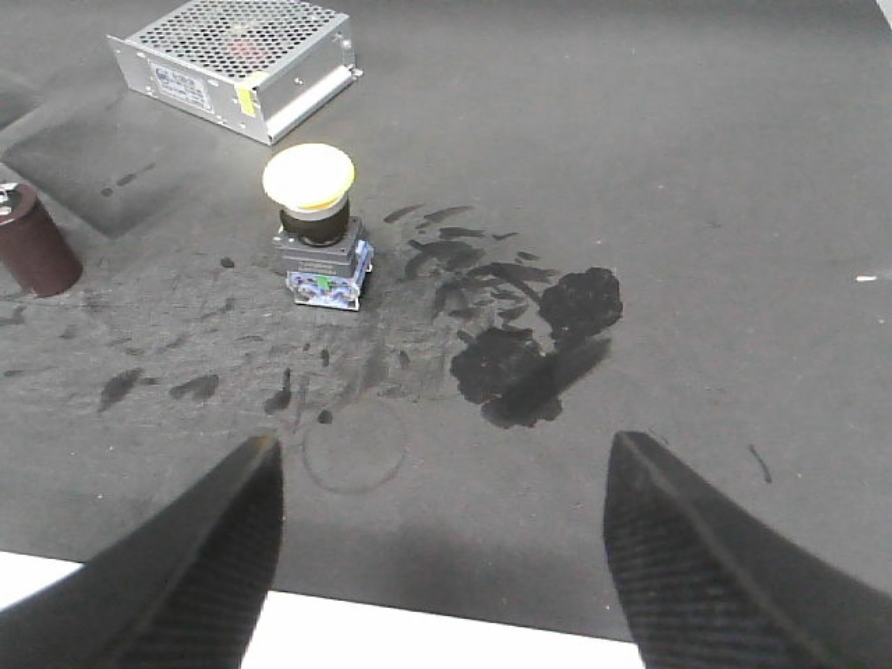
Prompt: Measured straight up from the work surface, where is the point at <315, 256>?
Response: It's 35 millimeters up.

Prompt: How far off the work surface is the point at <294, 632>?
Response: Its height is 22 millimeters.

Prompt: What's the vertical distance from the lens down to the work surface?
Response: The camera is at 260 millimeters.

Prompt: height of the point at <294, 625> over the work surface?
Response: Its height is 22 millimeters.

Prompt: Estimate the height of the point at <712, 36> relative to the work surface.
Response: It's 0 millimeters up.

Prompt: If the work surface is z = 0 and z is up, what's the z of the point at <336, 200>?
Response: It's 66 millimeters up.

